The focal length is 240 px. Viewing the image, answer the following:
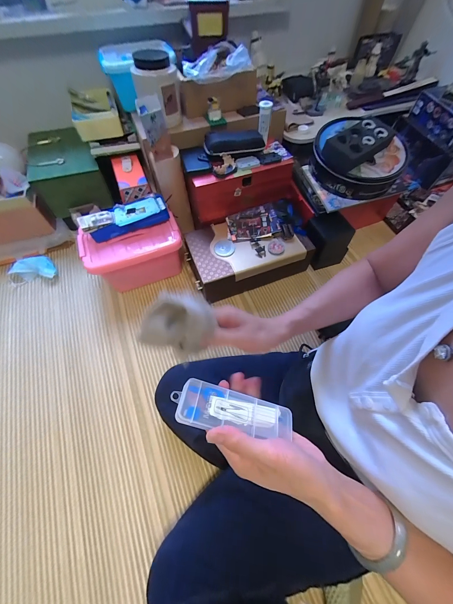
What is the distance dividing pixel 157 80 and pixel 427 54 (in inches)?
36.12

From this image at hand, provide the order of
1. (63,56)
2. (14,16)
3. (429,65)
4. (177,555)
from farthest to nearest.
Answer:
(429,65) → (63,56) → (14,16) → (177,555)

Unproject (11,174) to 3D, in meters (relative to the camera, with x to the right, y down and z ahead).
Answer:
(-0.622, -0.371, 0.710)

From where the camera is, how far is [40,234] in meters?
0.814

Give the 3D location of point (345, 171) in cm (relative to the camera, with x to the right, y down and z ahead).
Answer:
(31.6, -34.8, 61.9)

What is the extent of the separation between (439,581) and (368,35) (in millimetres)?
1411

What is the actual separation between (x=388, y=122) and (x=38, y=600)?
1520 mm

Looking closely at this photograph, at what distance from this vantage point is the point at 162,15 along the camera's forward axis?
67.1 cm

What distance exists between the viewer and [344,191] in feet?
2.143

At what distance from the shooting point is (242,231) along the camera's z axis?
69.9 cm

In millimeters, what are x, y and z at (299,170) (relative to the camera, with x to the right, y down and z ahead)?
(225, -405, 724)

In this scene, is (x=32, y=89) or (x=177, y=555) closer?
(x=177, y=555)

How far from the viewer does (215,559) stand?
39.6cm

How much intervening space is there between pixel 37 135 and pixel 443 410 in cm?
118.1

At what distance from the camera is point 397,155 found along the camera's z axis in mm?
645

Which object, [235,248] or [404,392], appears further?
[235,248]

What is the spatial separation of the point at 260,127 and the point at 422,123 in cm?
55.0

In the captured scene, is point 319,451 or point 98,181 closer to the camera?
point 319,451

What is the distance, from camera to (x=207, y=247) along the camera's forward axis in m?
0.682

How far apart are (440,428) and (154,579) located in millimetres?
501

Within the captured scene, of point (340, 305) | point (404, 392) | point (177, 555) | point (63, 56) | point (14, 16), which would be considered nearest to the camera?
point (404, 392)

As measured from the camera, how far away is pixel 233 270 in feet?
2.137

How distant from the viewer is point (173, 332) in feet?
0.831
